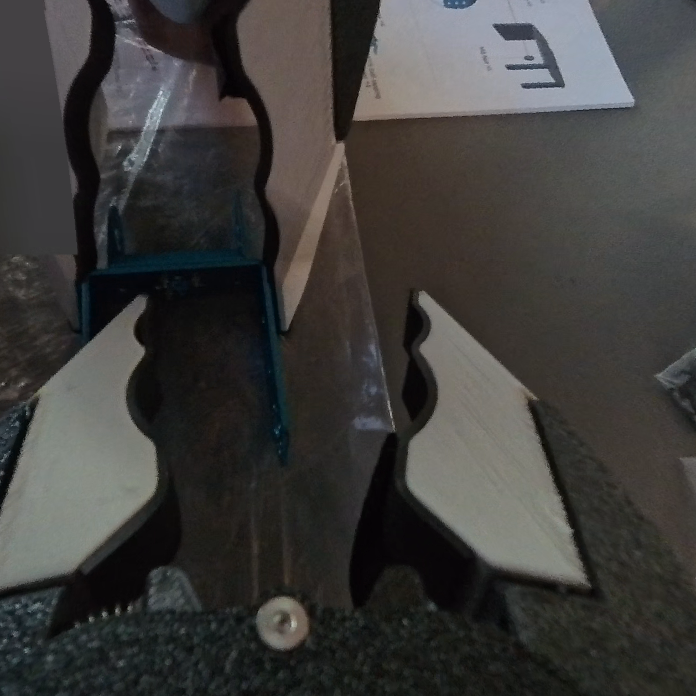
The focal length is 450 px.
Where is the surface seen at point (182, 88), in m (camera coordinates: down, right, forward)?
(-0.110, -0.072, 0.178)

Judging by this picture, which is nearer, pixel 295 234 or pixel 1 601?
pixel 1 601

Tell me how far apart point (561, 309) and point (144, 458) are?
17.6 centimetres

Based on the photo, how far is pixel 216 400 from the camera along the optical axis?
14.9 centimetres

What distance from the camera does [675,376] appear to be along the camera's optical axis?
199mm

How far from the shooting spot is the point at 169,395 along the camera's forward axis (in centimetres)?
14.5

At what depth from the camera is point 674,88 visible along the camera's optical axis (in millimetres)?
251

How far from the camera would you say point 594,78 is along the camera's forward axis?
0.784 feet

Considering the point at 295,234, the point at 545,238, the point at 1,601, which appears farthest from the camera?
the point at 545,238

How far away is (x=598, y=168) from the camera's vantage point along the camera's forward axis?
0.223 meters

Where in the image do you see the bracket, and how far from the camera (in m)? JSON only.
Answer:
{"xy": [277, 382], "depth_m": 0.136}

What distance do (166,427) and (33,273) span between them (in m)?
0.073

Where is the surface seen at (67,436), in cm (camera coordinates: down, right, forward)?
(1.6, -5.2, 7.5)

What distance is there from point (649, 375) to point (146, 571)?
0.657 ft

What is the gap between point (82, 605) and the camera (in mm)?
58

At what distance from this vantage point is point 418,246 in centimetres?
18.7

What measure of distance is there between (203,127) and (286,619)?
7.17 inches

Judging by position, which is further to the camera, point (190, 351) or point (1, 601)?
point (190, 351)
